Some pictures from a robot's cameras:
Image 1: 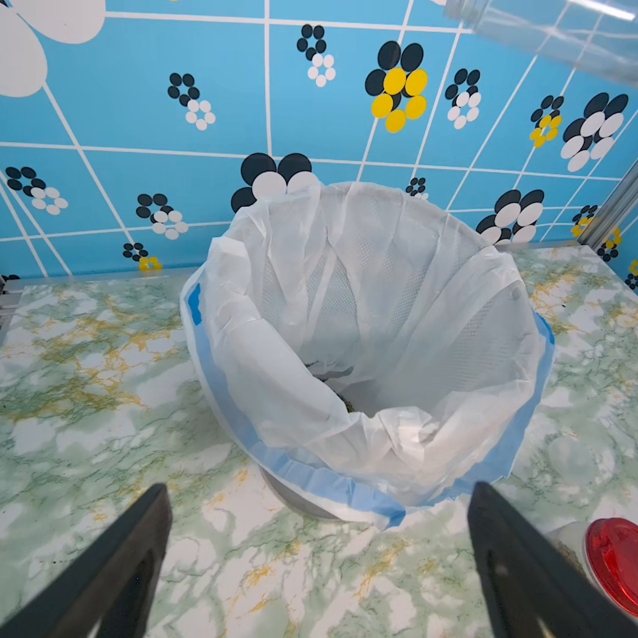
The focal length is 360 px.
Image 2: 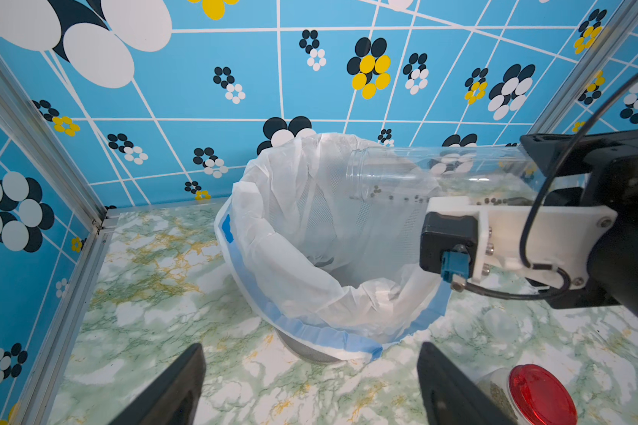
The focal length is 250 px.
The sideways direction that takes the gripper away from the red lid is left.
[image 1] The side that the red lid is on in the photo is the right.
